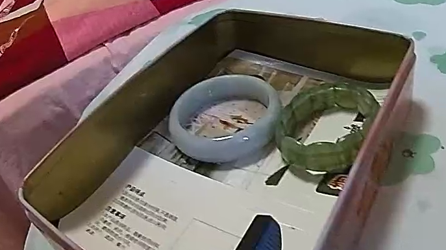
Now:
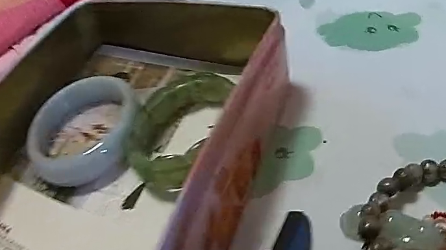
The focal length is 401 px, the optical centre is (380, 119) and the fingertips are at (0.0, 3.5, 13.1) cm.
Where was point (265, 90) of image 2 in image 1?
[400, 102]
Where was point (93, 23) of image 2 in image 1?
[231, 30]
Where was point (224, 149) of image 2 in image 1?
[376, 144]
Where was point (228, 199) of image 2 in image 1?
[373, 183]
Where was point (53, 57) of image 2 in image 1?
[189, 55]
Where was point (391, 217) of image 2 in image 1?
out of view
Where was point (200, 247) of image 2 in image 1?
[354, 216]
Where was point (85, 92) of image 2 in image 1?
[226, 86]
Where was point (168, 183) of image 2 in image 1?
[315, 166]
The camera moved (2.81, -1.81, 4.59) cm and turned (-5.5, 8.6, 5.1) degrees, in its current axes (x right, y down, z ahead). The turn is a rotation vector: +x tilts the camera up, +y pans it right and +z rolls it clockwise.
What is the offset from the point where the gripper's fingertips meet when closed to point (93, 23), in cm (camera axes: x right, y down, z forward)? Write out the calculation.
Same point in image 1: (231, 30)
Lens distortion: too large to triangulate
Estimated depth ≈ 20.3 cm
Right of the camera ≈ -18.5 cm
Down from the camera ≈ -6.2 cm
Offset = (right, down, depth) − fingertips = (-18.5, -6.2, 20.3) − (0.0, 3.5, 13.1) = (-18.5, -9.7, 7.2) cm
Between the fingers? no
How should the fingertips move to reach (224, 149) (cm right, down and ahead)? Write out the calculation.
Same point in image 1: (376, 144)
Lens distortion: too large to triangulate
Estimated depth ≈ 13.5 cm
Right of the camera ≈ -5.6 cm
Down from the camera ≈ 1.1 cm
Offset = (right, down, depth) − fingertips = (-5.6, 1.1, 13.5) − (0.0, 3.5, 13.1) = (-5.6, -2.4, 0.4) cm
Between the fingers? no
